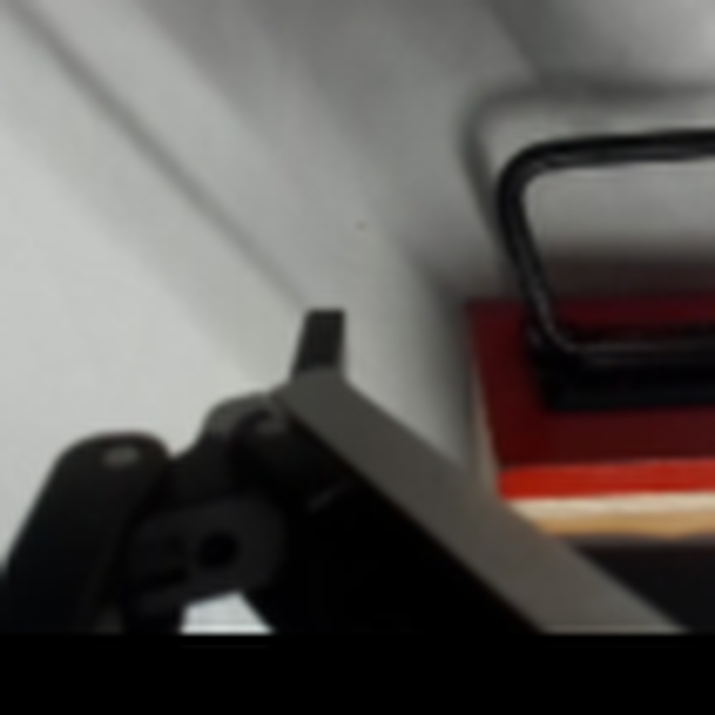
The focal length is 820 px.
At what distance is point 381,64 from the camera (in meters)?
0.22

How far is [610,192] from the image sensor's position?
0.794 feet

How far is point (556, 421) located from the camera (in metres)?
0.21

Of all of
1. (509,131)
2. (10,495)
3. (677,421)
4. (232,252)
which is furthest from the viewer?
(10,495)

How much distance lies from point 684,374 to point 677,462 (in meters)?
0.03

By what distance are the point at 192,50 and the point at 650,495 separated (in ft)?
0.55

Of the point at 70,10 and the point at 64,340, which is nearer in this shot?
the point at 70,10

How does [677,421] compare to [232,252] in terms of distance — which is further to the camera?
[232,252]

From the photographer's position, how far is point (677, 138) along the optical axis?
0.21m

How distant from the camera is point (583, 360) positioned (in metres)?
0.22

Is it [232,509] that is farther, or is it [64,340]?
[64,340]

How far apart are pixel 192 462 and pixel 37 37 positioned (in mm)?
165

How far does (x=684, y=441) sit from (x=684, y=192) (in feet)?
0.28

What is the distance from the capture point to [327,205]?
0.25 metres

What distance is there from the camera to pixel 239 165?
9.50 inches

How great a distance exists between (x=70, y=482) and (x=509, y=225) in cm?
14.4

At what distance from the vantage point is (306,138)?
0.773ft

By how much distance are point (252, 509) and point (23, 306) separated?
0.20 metres

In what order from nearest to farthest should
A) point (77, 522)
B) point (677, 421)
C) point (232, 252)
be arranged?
1. point (77, 522)
2. point (677, 421)
3. point (232, 252)

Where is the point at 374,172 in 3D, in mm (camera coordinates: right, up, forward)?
(5, 56, 241)

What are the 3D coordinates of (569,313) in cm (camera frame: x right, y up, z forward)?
(6.8, 1.4, 25.9)

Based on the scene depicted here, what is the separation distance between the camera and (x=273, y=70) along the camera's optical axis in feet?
0.73

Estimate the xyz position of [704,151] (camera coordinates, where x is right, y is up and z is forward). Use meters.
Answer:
(0.092, 0.054, 0.207)
